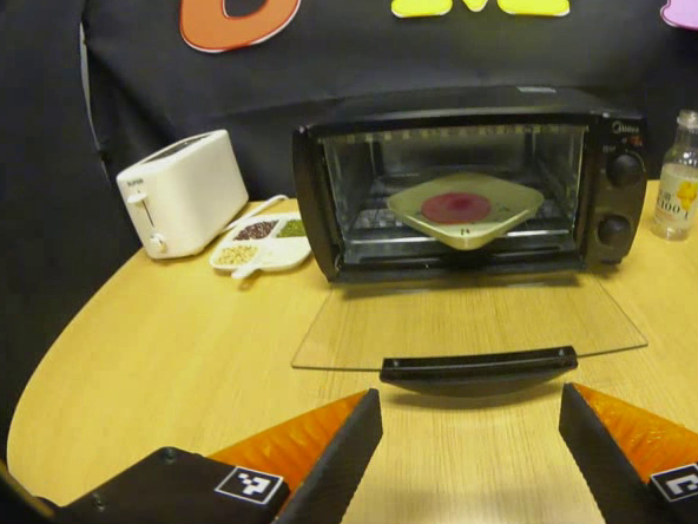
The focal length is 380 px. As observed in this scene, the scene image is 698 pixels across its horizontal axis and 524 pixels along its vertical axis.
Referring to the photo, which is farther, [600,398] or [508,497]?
[508,497]

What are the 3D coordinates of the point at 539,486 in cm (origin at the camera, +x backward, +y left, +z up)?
(-17.8, -10.3, -16.7)

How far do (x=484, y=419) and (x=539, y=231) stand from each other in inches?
8.48

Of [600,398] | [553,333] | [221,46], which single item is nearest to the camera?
[600,398]

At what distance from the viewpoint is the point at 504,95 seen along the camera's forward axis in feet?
1.130

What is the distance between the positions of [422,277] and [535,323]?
4.96 inches

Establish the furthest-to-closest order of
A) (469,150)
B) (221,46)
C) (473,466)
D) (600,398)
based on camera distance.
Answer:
1. (221,46)
2. (469,150)
3. (473,466)
4. (600,398)

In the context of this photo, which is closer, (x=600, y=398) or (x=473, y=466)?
(x=600, y=398)

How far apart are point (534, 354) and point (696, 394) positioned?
0.494ft

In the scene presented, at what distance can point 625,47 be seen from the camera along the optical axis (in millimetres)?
450

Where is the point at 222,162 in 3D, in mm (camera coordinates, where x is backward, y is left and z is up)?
(-583, 220, 175)

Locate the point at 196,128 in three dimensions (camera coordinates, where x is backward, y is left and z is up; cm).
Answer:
(-67.3, 32.7, 28.3)

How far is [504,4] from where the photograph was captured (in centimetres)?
48.0

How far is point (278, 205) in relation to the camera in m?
0.643

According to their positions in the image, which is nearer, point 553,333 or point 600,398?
point 600,398

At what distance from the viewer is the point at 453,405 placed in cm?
25.5

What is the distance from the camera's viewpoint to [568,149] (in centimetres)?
30.9

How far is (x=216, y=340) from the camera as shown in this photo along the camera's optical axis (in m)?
0.376

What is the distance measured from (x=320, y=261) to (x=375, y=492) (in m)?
0.254

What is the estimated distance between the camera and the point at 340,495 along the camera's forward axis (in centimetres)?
10.1

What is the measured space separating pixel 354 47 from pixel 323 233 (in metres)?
0.437

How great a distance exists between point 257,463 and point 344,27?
69.9cm

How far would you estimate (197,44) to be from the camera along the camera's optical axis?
585mm
